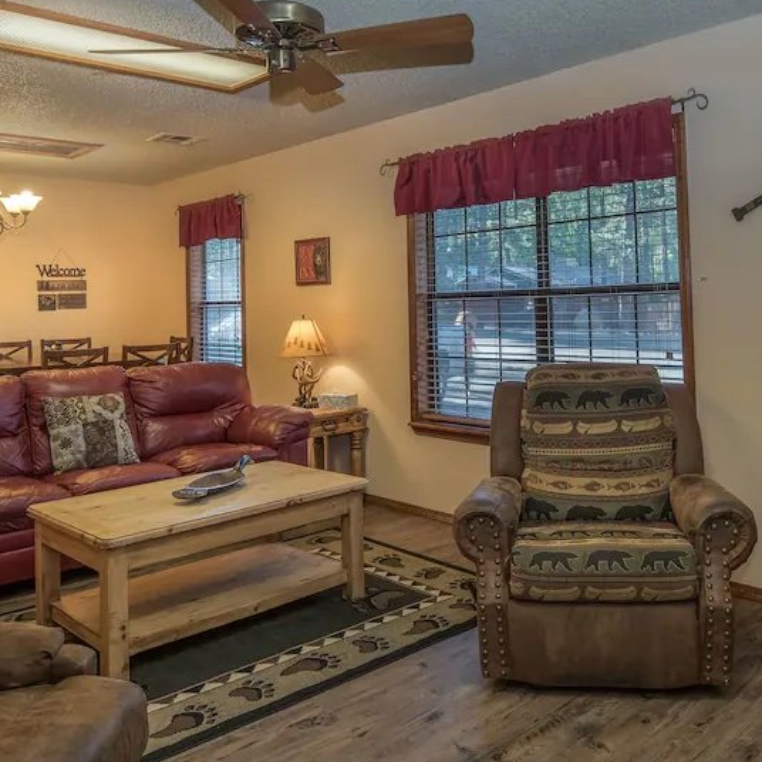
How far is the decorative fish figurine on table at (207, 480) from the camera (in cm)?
331.6
